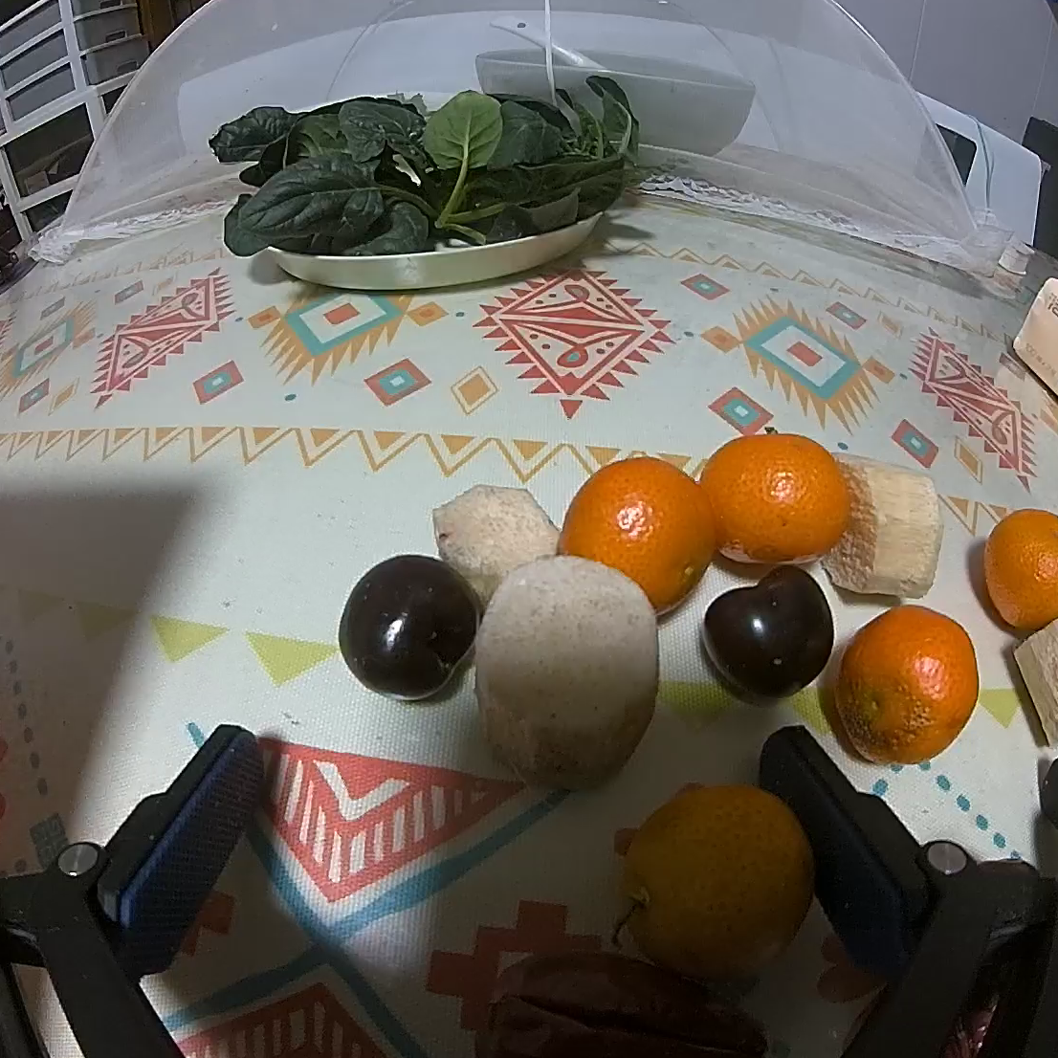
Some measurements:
How wide must the gripper open to fit around the dark glossy plum at (x=408, y=626)?
A. 25 millimeters
B. 48 millimeters
C. 90 millimeters
A
please estimate depth for the yellow-orange citrus fruit at (x=908, y=681)
A. 91 millimeters
B. 144 millimeters
A
So which is further, the dark brown wrinkled date at (x=589, y=1035) or the smaller pale chunk at (x=494, y=530)?
A. the smaller pale chunk
B. the dark brown wrinkled date
A
